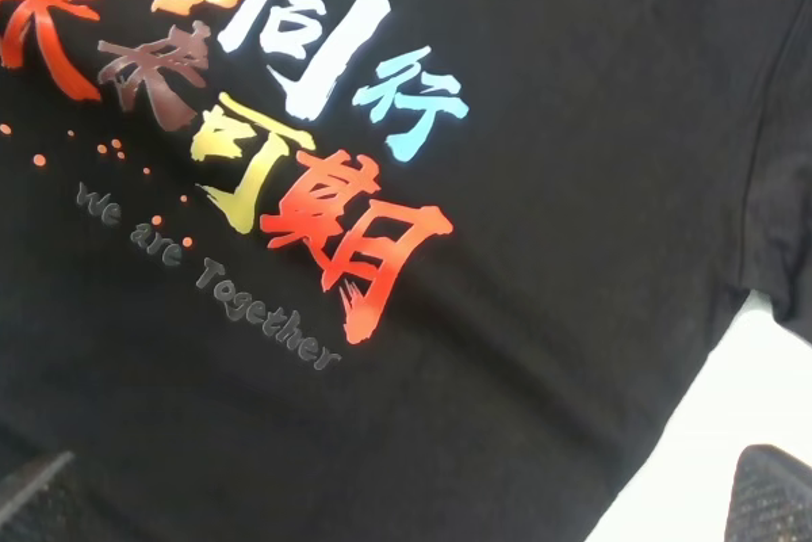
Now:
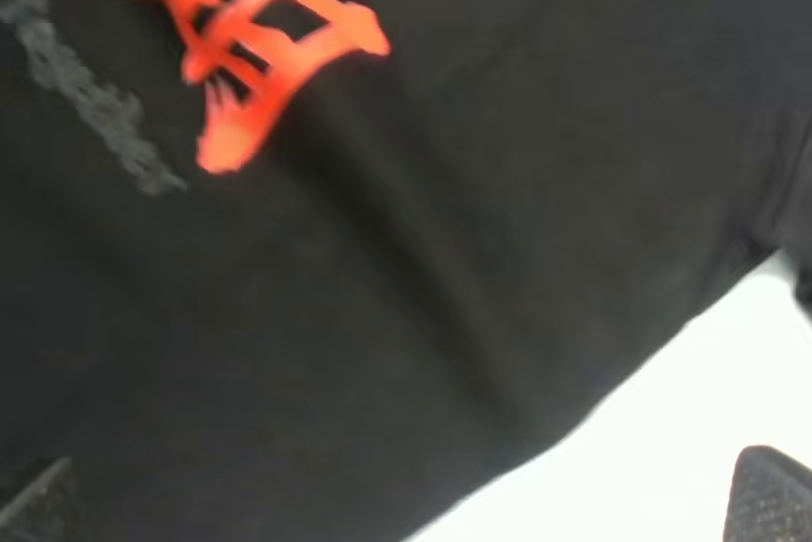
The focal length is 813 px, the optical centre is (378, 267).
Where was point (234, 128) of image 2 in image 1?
[363, 310]
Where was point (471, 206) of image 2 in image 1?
[533, 317]
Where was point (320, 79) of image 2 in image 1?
[411, 263]
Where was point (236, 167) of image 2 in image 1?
[369, 335]
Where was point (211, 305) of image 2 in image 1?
[377, 432]
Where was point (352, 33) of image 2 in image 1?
[428, 225]
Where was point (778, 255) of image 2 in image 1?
[755, 294]
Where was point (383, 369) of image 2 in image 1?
[507, 445]
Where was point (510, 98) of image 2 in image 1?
[537, 241]
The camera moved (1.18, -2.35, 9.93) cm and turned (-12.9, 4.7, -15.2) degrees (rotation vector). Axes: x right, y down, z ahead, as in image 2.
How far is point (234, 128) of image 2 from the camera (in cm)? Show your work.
In image 1: (363, 310)
Lens distortion: small
With the camera's turn undone = (363, 310) rotated by (12.9, -4.7, 15.2) degrees = (309, 113)
Parallax in x = 309 - 234 = 75 px
Pixels from centre = 309 - 378 = -69 px
Depth = (focal length × move right - pixels from centre × move ahead) / parallax = (813 × 1.18 - (-69) × 9.93) / 75 = (959.34 - (-685.17)) / 75 = 1644.51 / 75 = 21.9 cm
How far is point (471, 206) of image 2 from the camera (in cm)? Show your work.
In image 1: (533, 317)
Lens distortion: small
With the camera's turn undone = (533, 317) rotated by (12.9, -4.7, 15.2) degrees = (472, 165)
Parallax in y = 165 - 206 = -41 px
Pixels from centre = 165 - 267 = -102 px
Depth = (focal length × move down - pixels from centre × move ahead) / parallax = (813 × (-2.35) - (-102) × 9.93) / (-41) = (-1910.55 - (-1012.86)) / (-41) = -897.69 / (-41) = 21.9 cm
